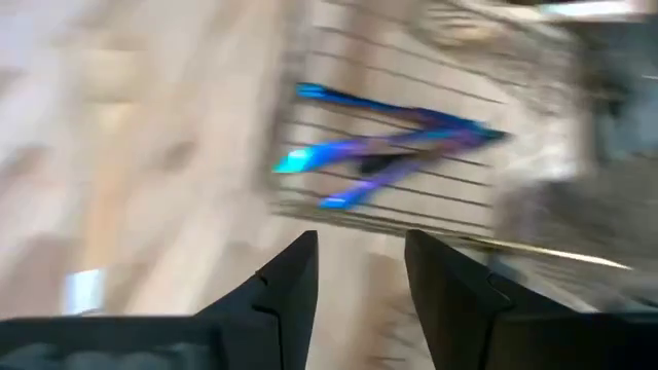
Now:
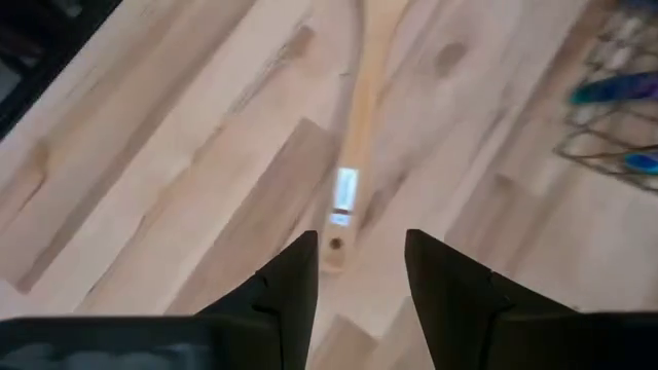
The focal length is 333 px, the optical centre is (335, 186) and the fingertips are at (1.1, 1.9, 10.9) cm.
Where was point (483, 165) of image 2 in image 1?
[217, 237]
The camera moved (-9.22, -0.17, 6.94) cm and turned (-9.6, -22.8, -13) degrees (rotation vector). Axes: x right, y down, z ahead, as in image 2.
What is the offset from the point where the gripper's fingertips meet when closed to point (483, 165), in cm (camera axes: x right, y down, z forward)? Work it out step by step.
Match in image 1: (217, 237)
Lens distortion: small
With the camera's turn undone = (217, 237) rotated by (9.6, 22.8, 13) degrees = (352, 168)
Disparity in x = 352 − 483 = -131 px
Pixels from centre = 352 − 335 = 17 px
Depth = (focal length × move right − pixels from centre × move ahead) ÷ disparity = (333 × (-9.22) − 17 × 6.94) ÷ (-131) = (-3070.26 − 117.98) ÷ (-131) = -3188.24 ÷ (-131) = 24.3 cm
Right of the camera = (x − centre x) × depth ÷ focal length = (483 − 335) × 24.3 ÷ 333 = 10.8 cm
Down from the camera = (y − centre y) × depth ÷ focal length = (165 − 186) × 24.3 ÷ 333 = -1.5 cm
From the fingertips = (right, down, depth) − fingertips = (10.8, -1.5, 24.3) − (1.1, 1.9, 10.9) = (9.7, -3.4, 13.4) cm
If I closed now, would that point be between the fingertips? no
